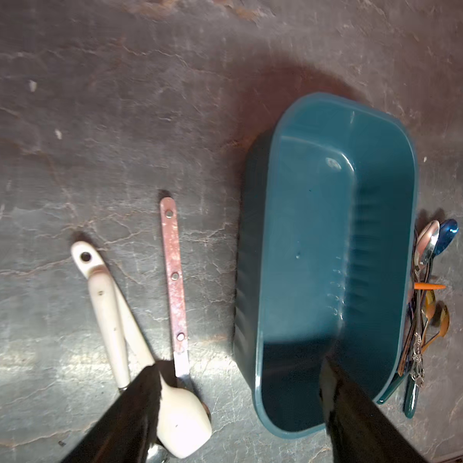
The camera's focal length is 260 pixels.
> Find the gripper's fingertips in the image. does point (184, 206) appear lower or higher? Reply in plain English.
Point (184, 206) is higher in the image.
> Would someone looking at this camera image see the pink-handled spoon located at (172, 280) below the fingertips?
No.
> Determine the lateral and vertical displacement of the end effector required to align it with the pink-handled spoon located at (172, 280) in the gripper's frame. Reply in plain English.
In gripper coordinates, pointing the fingers straight at the pink-handled spoon located at (172, 280) calls for a shift of 5 centimetres left and 4 centimetres down.
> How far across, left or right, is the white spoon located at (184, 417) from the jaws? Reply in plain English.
For the fingers to line up with the white spoon located at (184, 417), the hand should shift 4 centimetres left.
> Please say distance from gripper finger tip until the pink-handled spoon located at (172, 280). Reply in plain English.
The straight-line distance between the gripper tips and the pink-handled spoon located at (172, 280) is 12 centimetres.
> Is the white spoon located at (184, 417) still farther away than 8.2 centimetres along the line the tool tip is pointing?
No.
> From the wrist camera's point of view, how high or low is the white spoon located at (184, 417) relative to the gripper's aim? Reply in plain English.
In the wrist view, the vertical jog that puts the tool tip in line with the white spoon located at (184, 417) is 12 centimetres down.
